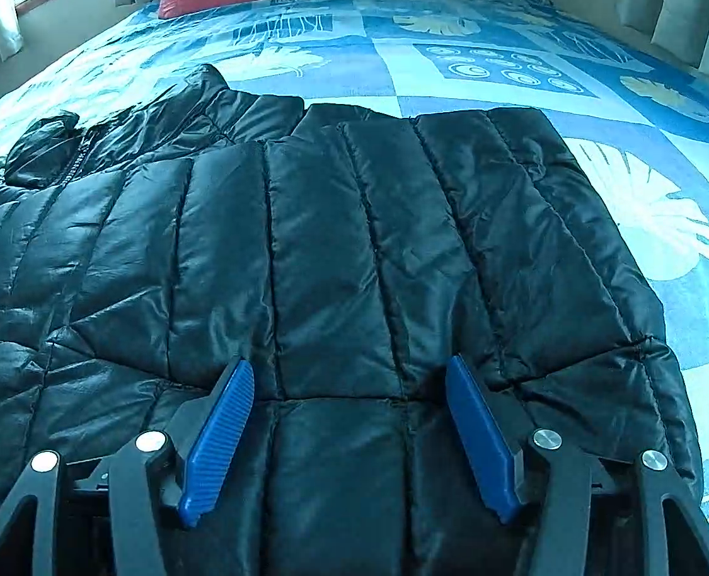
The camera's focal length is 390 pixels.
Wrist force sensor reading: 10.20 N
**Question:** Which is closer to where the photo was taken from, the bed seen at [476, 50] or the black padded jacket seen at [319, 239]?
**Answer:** The black padded jacket

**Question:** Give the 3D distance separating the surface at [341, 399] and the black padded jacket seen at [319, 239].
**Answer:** 0.060m

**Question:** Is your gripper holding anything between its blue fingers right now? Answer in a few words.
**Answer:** No, the fingers are open

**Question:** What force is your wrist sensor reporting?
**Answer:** My wrist force sensor reads 10.20 N.

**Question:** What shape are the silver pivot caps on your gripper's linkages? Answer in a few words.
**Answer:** Round, like small discs

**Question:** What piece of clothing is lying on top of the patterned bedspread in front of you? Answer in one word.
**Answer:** Jacket

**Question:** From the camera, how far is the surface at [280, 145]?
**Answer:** 0.179m

